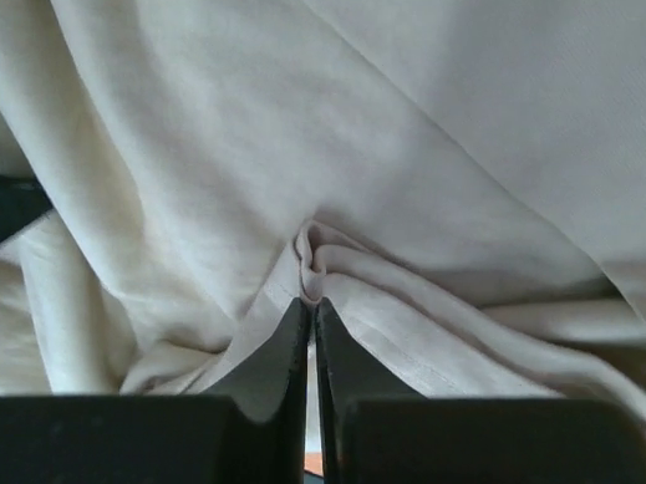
The distance from the camera to the surface at (604, 4) comes out to 96 mm.
The distance between the lens and the surface at (518, 300) is 161 mm.
Out of the surface at (535, 256) and the surface at (145, 222), the one further from the camera is the surface at (145, 222).
distance from the surface at (145, 222) to the surface at (136, 302) is roughly 53 mm
Between the surface at (503, 210) and the surface at (136, 302), the one closer to the camera is the surface at (503, 210).
The surface at (503, 210) and the surface at (535, 256) sit about 20 mm from each other.
The actual distance between the surface at (40, 179) and the surface at (604, 4) is close to 174 mm.
The z-distance from the camera to the surface at (40, 179) is 168 mm.
